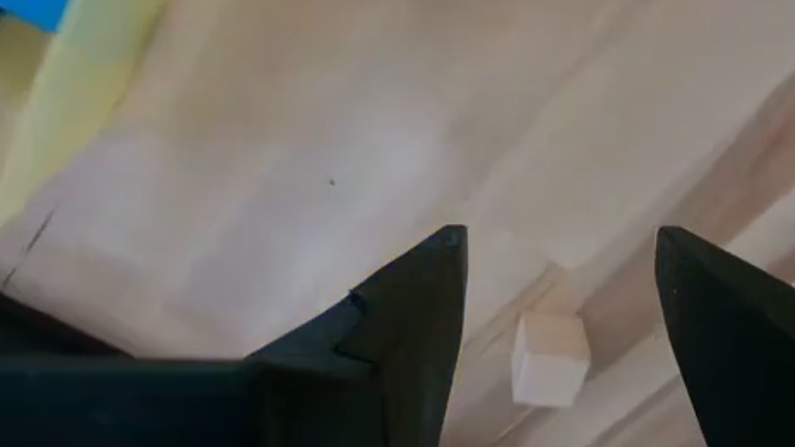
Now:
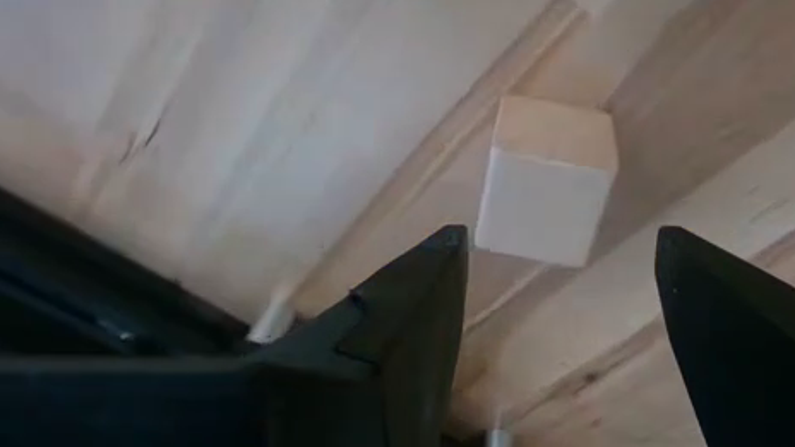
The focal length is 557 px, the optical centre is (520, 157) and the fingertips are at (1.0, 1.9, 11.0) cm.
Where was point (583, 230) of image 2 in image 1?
[573, 389]
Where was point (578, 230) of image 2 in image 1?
[570, 390]
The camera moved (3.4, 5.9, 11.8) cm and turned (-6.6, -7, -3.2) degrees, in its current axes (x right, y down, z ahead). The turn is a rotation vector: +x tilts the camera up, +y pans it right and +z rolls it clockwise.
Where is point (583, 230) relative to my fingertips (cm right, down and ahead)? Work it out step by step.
Match in image 1: (573, 389)
Lens distortion: small
Corrected for the turn = (573, 389) rotated by (6.6, 7, 3.2) degrees = (628, 324)
Shift in y = 324 - 230 = 94 px
Pixels from centre = 324 - 157 = 167 px
Depth = (focal length × move down - pixels from centre × move ahead) / shift = (557 × 5.9 - 167 × 11.8) / 94 = (3286.3 - 1970.6) / 94 = 1315.7 / 94 = 14.0 cm
Right of the camera = (x - centre x) × depth / focal length = (583 - 520) × 14.0 / 557 = 1.6 cm
Down from the camera = (y - centre y) × depth / focal length = (230 - 157) × 14.0 / 557 = 1.8 cm
From the fingertips = (right, down, depth) - fingertips = (1.6, 1.8, 14.0) - (1.0, 1.9, 11.0) = (0.6, -0.1, 3.0) cm
If I closed now, would that point be between the fingertips? no
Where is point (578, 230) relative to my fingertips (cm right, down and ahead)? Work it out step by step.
Match in image 1: (570, 390)
Lens distortion: small
Corrected for the turn = (570, 390) rotated by (6.6, 7, 3.2) degrees = (625, 325)
Shift in y = 325 - 230 = 95 px
Pixels from centre = 325 - 157 = 168 px
Depth = (focal length × move down - pixels from centre × move ahead) / shift = (557 × 5.9 - 168 × 11.8) / 95 = (3286.3 - 1982.4) / 95 = 1303.9 / 95 = 13.7 cm
Right of the camera = (x - centre x) × depth / focal length = (578 - 520) × 13.7 / 557 = 1.4 cm
Down from the camera = (y - centre y) × depth / focal length = (230 - 157) × 13.7 / 557 = 1.8 cm
From the fingertips = (right, down, depth) - fingertips = (1.4, 1.8, 13.7) - (1.0, 1.9, 11.0) = (0.4, -0.1, 2.7) cm
If I closed now, would that point be between the fingertips? no
